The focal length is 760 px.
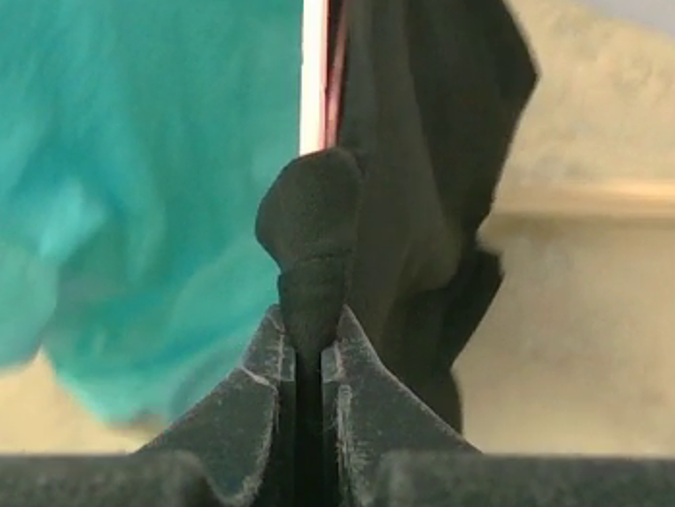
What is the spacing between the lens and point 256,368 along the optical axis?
10.7 cm

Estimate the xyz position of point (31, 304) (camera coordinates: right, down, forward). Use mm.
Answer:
(-169, 28, 414)

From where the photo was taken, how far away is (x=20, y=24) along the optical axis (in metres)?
0.38

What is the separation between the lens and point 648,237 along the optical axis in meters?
0.65

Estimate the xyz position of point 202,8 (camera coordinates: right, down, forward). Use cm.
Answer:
(-9.3, -16.9, 51.7)

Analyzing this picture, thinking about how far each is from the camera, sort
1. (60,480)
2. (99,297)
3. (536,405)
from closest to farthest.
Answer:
(60,480) → (99,297) → (536,405)

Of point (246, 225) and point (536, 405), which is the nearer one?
point (536, 405)

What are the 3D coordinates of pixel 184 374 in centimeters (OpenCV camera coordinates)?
(-12.2, 9.6, 60.3)

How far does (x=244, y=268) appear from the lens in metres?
0.67

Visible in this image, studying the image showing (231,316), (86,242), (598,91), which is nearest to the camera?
(86,242)

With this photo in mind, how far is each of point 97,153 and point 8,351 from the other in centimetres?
13.3

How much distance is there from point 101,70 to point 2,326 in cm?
15.9

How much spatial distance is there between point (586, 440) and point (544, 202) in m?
0.20

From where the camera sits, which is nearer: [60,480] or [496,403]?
[60,480]

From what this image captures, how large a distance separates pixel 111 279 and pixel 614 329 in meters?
0.39

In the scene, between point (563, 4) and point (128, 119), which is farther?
point (563, 4)

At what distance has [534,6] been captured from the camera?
78.0cm

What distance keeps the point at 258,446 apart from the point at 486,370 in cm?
55.1

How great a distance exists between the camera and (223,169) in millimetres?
625

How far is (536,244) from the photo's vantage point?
2.154 ft

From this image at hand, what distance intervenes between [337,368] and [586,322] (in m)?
0.55

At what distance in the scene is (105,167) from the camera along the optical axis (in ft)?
1.58

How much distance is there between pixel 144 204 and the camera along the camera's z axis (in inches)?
20.61
